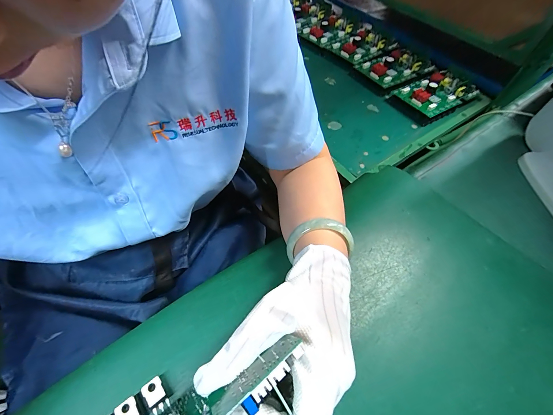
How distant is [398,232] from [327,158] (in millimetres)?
133

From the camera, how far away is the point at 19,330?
13.03 inches

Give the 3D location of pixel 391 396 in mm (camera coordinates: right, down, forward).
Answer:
(107, 175, 245)

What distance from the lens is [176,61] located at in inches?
8.46

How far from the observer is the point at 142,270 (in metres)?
0.350

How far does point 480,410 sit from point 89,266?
1.494 ft

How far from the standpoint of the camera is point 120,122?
23.0 centimetres

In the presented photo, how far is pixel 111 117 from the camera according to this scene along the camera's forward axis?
22.3 cm

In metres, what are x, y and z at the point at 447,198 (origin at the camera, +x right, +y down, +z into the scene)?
(0.239, -0.012, 0.373)

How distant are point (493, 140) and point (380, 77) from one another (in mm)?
344

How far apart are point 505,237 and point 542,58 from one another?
49.5 centimetres

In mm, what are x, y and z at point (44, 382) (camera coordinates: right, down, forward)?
(-253, 191, 281)

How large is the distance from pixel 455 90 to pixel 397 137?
8.13 inches

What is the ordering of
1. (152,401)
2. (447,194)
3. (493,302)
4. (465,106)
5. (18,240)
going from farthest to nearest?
(465,106) > (447,194) > (493,302) > (18,240) > (152,401)

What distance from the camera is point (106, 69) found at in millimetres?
168

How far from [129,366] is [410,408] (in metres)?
0.257

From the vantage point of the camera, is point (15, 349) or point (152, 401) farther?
point (15, 349)

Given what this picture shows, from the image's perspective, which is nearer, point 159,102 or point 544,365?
point 159,102

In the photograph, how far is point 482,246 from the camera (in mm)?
335

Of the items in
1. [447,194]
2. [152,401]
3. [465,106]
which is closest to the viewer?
[152,401]

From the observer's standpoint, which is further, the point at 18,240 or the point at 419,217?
the point at 419,217

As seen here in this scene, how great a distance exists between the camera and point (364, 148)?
0.596 m

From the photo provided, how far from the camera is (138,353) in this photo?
240 millimetres
